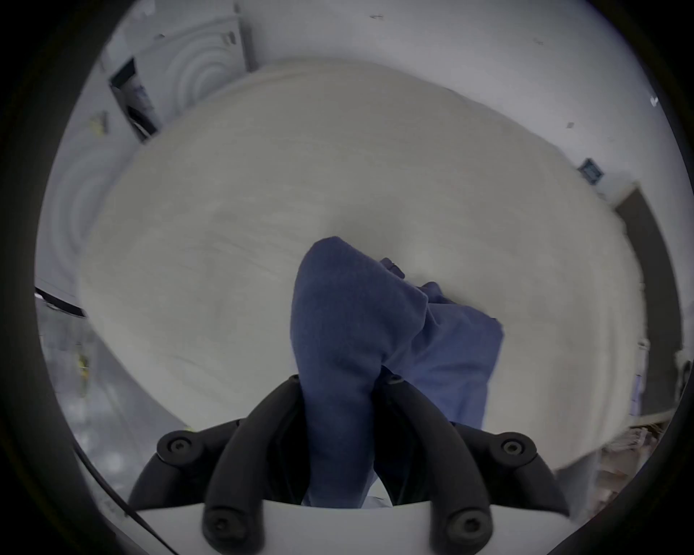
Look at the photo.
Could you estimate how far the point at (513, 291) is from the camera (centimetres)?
21.8 centimetres
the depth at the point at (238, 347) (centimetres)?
18.4 centimetres
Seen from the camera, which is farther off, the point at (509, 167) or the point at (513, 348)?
The point at (509, 167)
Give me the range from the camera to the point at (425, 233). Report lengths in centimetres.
23.6 centimetres
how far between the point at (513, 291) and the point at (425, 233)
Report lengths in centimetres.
14.9 centimetres
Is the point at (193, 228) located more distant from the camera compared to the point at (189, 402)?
Yep
